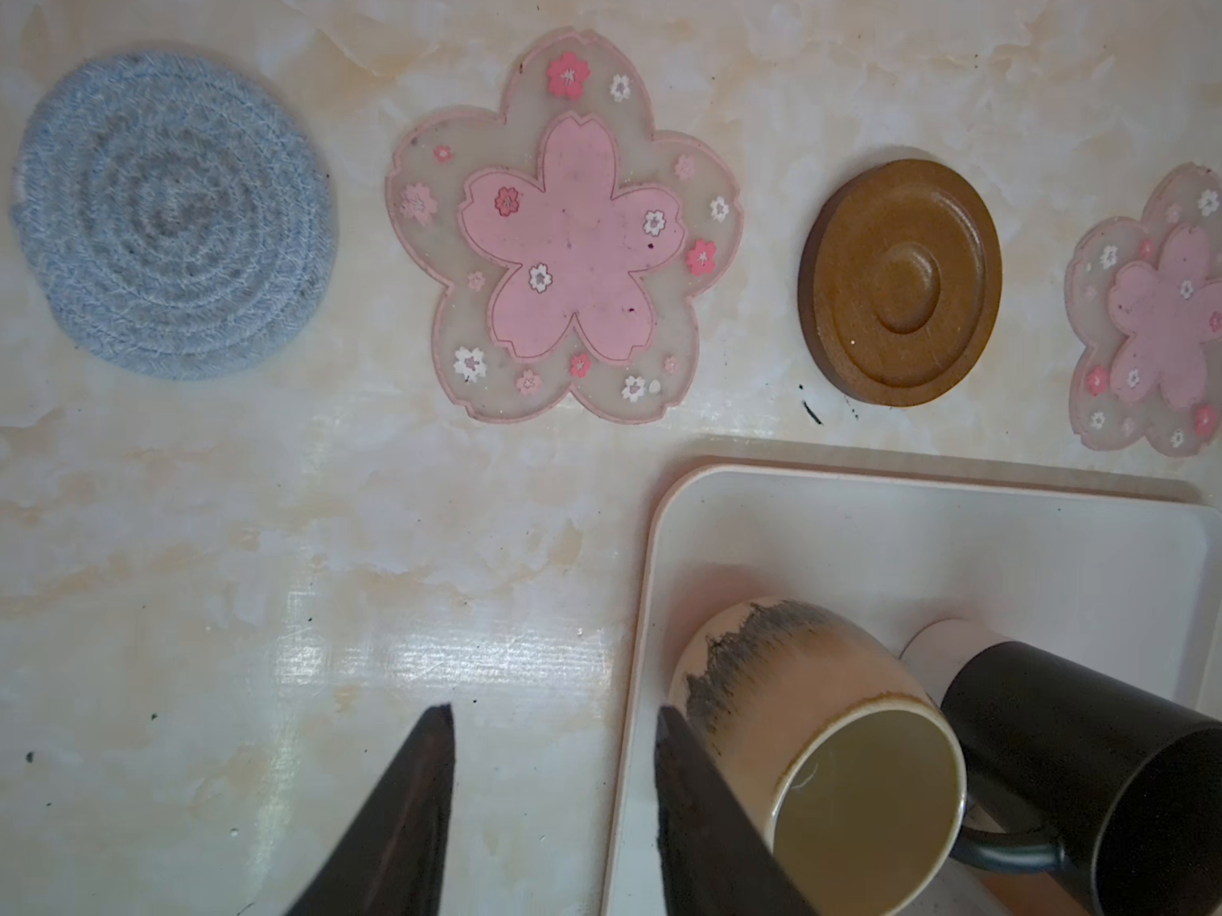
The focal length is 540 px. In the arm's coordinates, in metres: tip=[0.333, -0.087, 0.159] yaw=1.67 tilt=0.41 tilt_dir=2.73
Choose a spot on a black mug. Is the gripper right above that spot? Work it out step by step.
Black mug: at (1119, 783)
Going straight down, the gripper lands at: (478, 508)
Error right in the image ~ 0.224 m
Error up in the image ~ -0.084 m
Image right, in the arm's axes = (cos(yaw), sin(yaw)) = (cos(1.67), sin(1.67)) = (-0.099, 0.995)
Image up, in the arm's axes = (-sin(yaw), cos(yaw)) = (-0.995, -0.099)
Move = error right * image right + error up * image up = 0.224 * (-0.099, 0.995) + (-0.084) * (-0.995, -0.099) = (0.061, 0.231) m
New position = tip + move = (0.333, -0.087) + (0.061, 0.231) = (0.394, 0.144) m
Length of the move = sqrt(0.061**2 + 0.231**2) = 0.239 m
Lined up (within 0.02 m)? 0.239 >= 0.02, so no
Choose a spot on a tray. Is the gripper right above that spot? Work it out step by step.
Tray: at (1097, 576)
Going straight down, the gripper lands at: (478, 508)
Error right in the image ~ 0.365 m
Error up in the image ~ -0.059 m
Image right, in the arm's axes = (cos(yaw), sin(yaw)) = (cos(1.67), sin(1.67)) = (-0.099, 0.995)
Image up, in the arm's axes = (-sin(yaw), cos(yaw)) = (-0.995, -0.099)
Move = error right * image right + error up * image up = 0.365 * (-0.099, 0.995) + (-0.059) * (-0.995, -0.099) = (0.023, 0.369) m
New position = tip + move = (0.333, -0.087) + (0.023, 0.369) = (0.356, 0.282) m
Length of the move = sqrt(0.023**2 + 0.369**2) = 0.370 m
Lined up (within 0.02 m)? 0.370 >= 0.02, so no
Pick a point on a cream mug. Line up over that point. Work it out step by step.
Cream mug: at (775, 676)
Going straight down, the gripper lands at: (478, 508)
Error right in the image ~ 0.102 m
Error up in the image ~ -0.047 m
Image right, in the arm's axes = (cos(yaw), sin(yaw)) = (cos(1.67), sin(1.67)) = (-0.099, 0.995)
Image up, in the arm's axes = (-sin(yaw), cos(yaw)) = (-0.995, -0.099)
Move = error right * image right + error up * image up = 0.102 * (-0.099, 0.995) + (-0.047) * (-0.995, -0.099) = (0.037, 0.106) m
New position = tip + move = (0.333, -0.087) + (0.037, 0.106) = (0.370, 0.019) m
Length of the move = sqrt(0.037**2 + 0.106**2) = 0.112 m
Lined up already (within 0.02 m)? 0.112 >= 0.02, so no
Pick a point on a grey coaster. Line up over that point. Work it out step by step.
Grey coaster: at (174, 207)
Going straight down, the gripper lands at: (478, 508)
Error right in the image ~ -0.108 m
Error up in the image ~ 0.113 m
Image right, in the arm's axes = (cos(yaw), sin(yaw)) = (cos(1.67), sin(1.67)) = (-0.099, 0.995)
Image up, in the arm's axes = (-sin(yaw), cos(yaw)) = (-0.995, -0.099)
Move = error right * image right + error up * image up = -0.108 * (-0.099, 0.995) + 0.113 * (-0.995, -0.099) = (-0.102, -0.119) m
New position = tip + move = (0.333, -0.087) + (-0.102, -0.119) = (0.231, -0.206) m
Length of the move = sqrt((-0.102)**2 + (-0.119)**2) = 0.157 m
Lined up already (within 0.02 m)? 0.157 >= 0.02, so no
